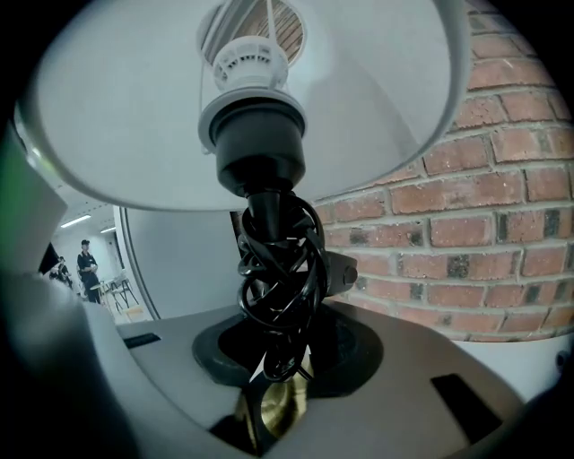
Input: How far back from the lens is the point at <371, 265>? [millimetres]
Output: 255 millimetres
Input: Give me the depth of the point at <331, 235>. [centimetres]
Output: 32.0 centimetres
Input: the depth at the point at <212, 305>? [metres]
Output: 0.586 metres
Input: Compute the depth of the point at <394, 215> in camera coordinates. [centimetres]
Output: 20.4 centimetres
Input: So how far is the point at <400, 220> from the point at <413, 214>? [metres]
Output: 0.024 metres
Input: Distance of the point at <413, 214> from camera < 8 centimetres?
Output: nope
